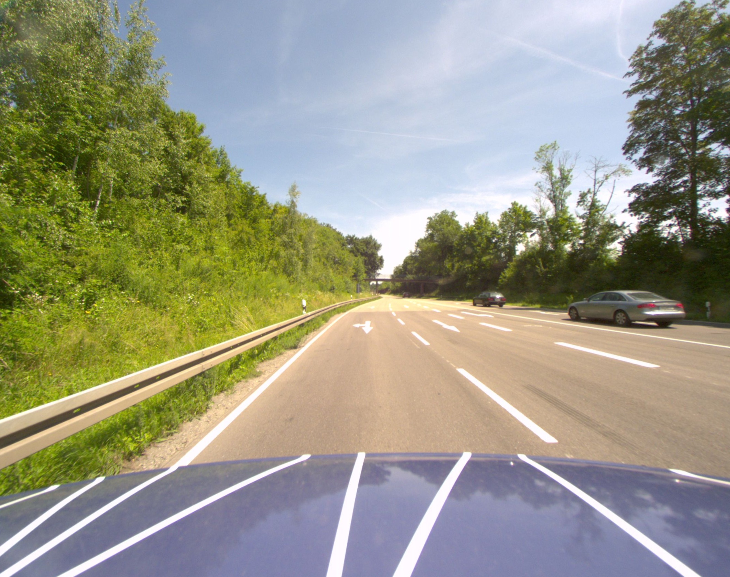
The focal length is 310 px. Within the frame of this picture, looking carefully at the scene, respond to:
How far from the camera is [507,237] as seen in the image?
4883 cm

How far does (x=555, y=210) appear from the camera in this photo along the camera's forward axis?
3660 centimetres

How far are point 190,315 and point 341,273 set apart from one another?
54.8m

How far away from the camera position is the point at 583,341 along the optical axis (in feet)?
32.6

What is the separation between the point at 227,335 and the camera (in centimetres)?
1096

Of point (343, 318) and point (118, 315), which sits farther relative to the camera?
point (343, 318)

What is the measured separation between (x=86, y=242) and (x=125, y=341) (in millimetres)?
4689

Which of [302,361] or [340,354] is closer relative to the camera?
[302,361]

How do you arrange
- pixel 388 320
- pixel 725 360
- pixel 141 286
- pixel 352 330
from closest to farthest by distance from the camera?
1. pixel 725 360
2. pixel 141 286
3. pixel 352 330
4. pixel 388 320

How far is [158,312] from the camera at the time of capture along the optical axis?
1037cm

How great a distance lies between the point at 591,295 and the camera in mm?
27336

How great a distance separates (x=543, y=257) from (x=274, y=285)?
31252 millimetres

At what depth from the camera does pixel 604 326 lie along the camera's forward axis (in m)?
13.6

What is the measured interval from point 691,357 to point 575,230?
31.1 metres

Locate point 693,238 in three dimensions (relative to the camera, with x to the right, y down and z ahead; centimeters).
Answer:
(2105, -320, 2035)

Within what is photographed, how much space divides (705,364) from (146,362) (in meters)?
12.0

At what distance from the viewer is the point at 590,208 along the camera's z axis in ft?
98.1

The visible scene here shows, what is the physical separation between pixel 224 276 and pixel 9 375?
13.1 m

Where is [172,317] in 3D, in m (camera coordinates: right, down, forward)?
(-6.00, 0.91, 9.63)

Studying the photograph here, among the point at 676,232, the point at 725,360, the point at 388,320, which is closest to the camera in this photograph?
the point at 725,360

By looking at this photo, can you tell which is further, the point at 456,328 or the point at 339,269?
the point at 339,269

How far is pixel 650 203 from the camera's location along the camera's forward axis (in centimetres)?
2144

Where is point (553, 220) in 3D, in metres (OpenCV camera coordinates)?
(22.03, -7.91, 37.12)
